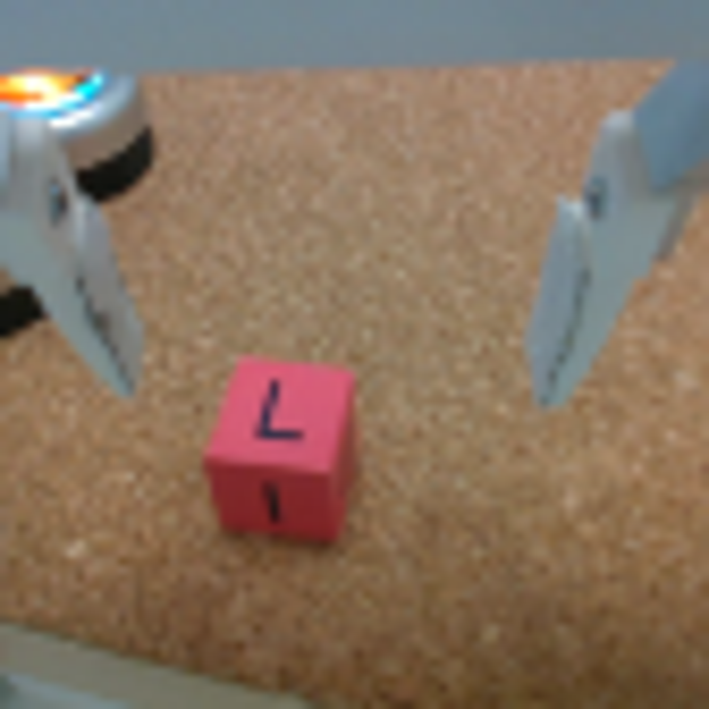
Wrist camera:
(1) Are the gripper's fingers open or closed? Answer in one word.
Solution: Open
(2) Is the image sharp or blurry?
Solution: The image is rather blurry and low in resolution.
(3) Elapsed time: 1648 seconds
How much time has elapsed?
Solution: The elapsed time is 1648 seconds.
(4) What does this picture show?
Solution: A pink cube marked with dark letters sits on a speckled brown surface between two pale gripper fingers, with a round silver and black object partly in view at the left.
(5) Work out how far pixel 392,426 is from the camera's viewpoint. Roughly is fine.
Solution: 28 centimeters.
